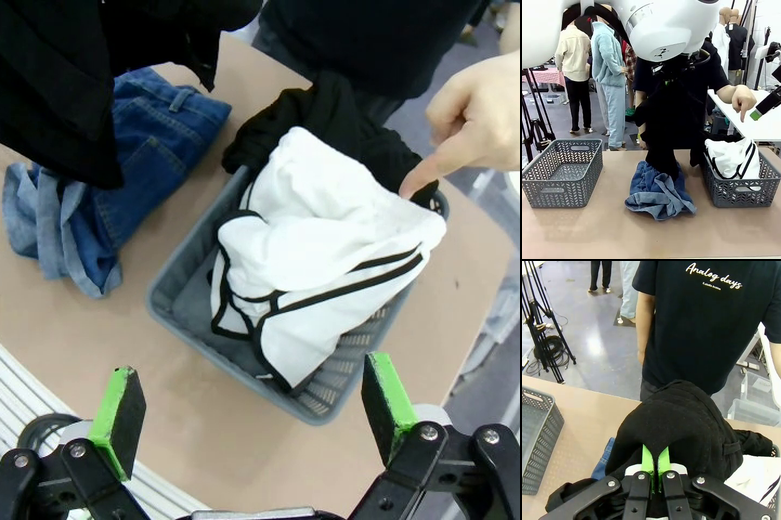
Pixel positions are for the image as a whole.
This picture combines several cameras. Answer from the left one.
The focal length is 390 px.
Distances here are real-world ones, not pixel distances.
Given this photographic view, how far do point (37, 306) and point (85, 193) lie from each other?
165 millimetres

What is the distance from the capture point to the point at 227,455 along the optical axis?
1.488ft

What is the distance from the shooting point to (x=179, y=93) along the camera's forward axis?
0.505m

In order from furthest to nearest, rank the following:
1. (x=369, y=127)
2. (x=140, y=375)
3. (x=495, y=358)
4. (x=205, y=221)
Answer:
(x=495, y=358) > (x=140, y=375) > (x=369, y=127) > (x=205, y=221)

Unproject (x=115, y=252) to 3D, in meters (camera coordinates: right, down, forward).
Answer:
(-0.182, -0.011, 0.475)

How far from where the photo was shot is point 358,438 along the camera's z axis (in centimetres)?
47.7

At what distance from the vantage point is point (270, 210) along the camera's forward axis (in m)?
0.423

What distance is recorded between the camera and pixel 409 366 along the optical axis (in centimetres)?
50.7

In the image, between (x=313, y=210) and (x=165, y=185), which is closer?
(x=313, y=210)

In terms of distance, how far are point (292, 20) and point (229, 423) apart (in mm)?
677

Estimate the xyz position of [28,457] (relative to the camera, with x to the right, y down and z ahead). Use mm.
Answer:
(-61, 51, 81)

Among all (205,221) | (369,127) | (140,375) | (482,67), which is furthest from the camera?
(140,375)

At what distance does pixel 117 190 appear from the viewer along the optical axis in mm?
454

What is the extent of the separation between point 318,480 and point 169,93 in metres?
0.558

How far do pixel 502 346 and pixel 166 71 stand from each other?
1669 mm

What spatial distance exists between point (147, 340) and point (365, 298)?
26.9 cm

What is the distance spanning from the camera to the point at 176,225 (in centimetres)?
51.3

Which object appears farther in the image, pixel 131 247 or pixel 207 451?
pixel 131 247

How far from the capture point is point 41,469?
8.1 cm

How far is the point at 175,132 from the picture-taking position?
490 millimetres

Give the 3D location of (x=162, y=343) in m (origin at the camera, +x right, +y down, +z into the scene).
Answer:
(-0.122, 0.104, 0.476)

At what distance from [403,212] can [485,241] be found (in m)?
0.273
